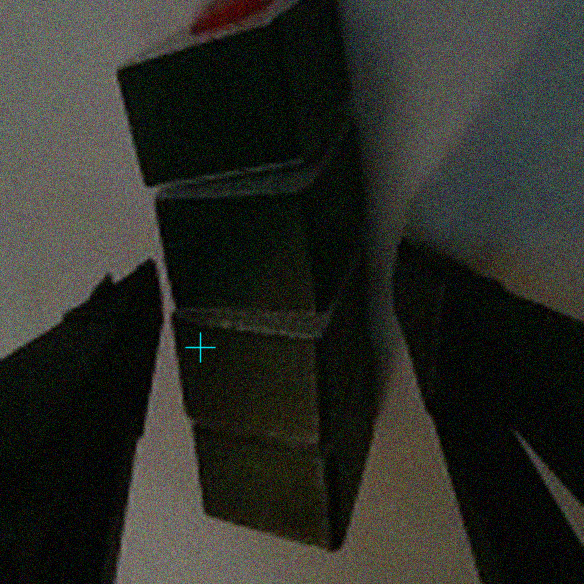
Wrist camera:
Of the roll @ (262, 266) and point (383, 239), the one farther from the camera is point (383, 239).
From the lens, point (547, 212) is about 0.13 m away.
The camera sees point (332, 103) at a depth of 0.13 m.
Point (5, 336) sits 0.22 m from the camera.
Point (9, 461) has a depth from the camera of 0.07 m.
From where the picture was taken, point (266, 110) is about 0.11 m away.
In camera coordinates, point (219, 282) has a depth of 0.13 m.
